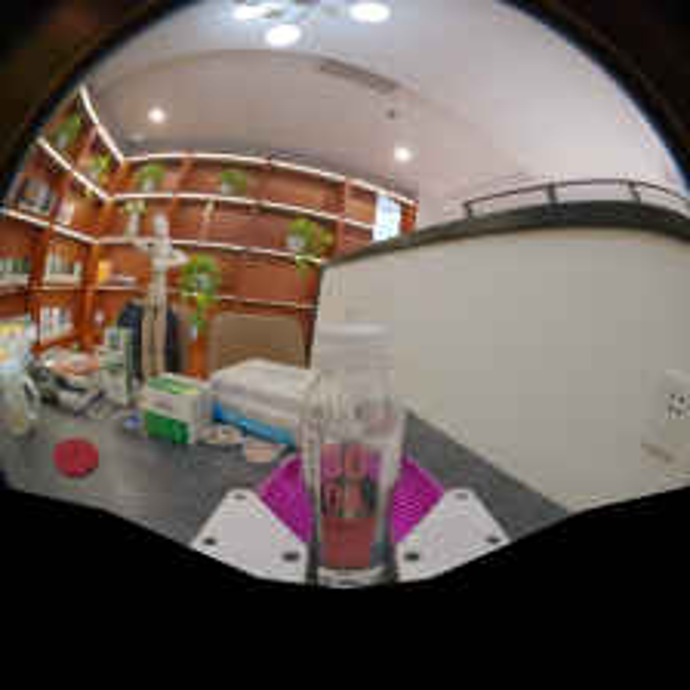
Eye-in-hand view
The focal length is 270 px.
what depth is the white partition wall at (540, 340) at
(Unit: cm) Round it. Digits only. 32
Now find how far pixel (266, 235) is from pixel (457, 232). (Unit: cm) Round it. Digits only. 202
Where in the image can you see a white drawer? not in frame
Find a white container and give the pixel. (263, 392)
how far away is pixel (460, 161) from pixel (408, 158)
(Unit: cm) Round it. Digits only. 46
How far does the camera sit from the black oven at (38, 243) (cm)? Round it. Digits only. not in the image
